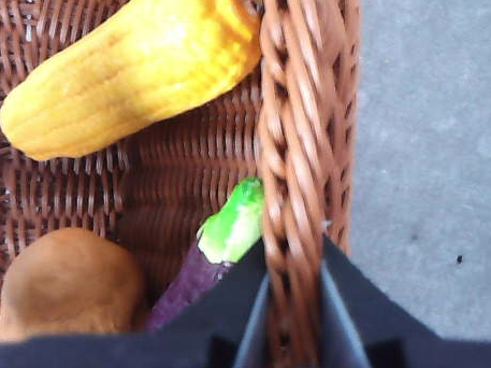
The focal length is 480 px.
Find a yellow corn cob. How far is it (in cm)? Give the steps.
Position in the image: (130, 66)
Opposite edges: (101, 24), (157, 122)
Size in pixels = √((157 - 101)² + (122 - 24)²) = 113 px
Real size ≈ 4.1 cm
Depth = focal length × real size / size in pixels = 480 × 4.1 / 113 = 17.4 cm
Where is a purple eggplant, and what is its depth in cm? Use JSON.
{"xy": [189, 285], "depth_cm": 16.1}
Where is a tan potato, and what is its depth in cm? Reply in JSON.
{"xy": [71, 281], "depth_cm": 18.2}
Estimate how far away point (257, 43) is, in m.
0.168
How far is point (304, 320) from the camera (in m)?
0.102
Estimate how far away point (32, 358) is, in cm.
5.5
